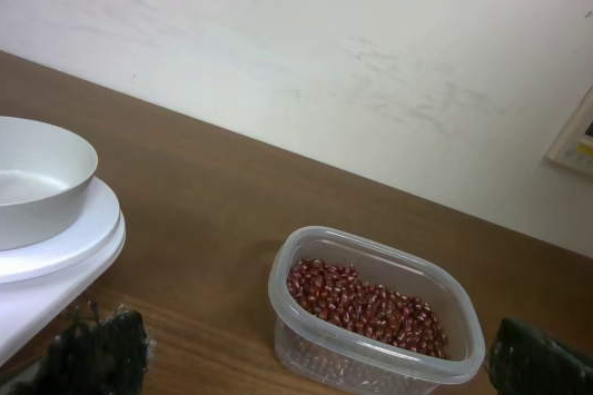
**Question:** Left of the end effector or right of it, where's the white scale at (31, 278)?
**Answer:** left

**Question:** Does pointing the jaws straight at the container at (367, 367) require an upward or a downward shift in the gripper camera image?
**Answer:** down

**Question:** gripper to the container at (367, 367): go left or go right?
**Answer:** right

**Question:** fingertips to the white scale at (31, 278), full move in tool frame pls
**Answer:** 0.197 m left, then 0.077 m down, then 0.123 m forward

